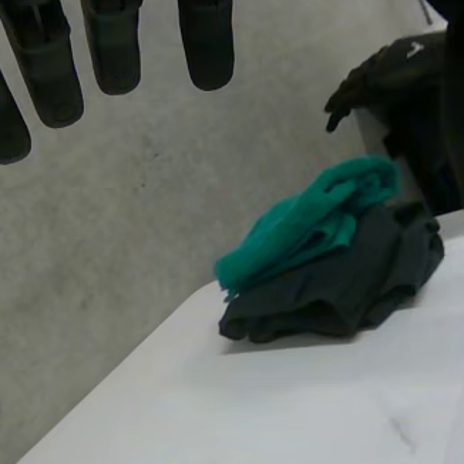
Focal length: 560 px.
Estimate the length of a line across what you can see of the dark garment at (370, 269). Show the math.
Physical size: about 23.3 cm
Opposite edges: (261, 342), (438, 225)
Size in pixels = sqrt((438 - 261)^2 + (342 - 225)^2) = 212 px
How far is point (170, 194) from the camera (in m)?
1.022
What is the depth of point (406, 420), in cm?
40.7
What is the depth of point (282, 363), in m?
0.580
